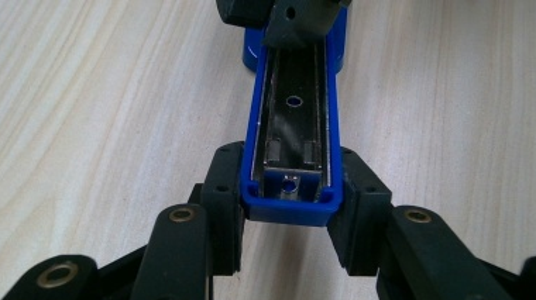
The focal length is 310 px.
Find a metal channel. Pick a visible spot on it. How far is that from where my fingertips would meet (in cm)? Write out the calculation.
Where the fingertips would meet: pixel (291, 174), depth ≈ 11.2 cm
Metal channel: pixel (291, 157), depth ≈ 7.5 cm
Forward = object depth − fingertip depth = 7.5 − 11.2 = -3.7 cm
Right of the fingertips ≈ -0.3 cm
Down from the fingertips ≈ -0.5 cm
Distance = √(forward² + right² + down²) = √((-3.7)² + (-0.3)² + (-0.5)²) = 3.7 cm
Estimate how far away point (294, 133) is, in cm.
7.9
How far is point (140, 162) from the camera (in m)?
0.140
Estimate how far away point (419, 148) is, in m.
0.139
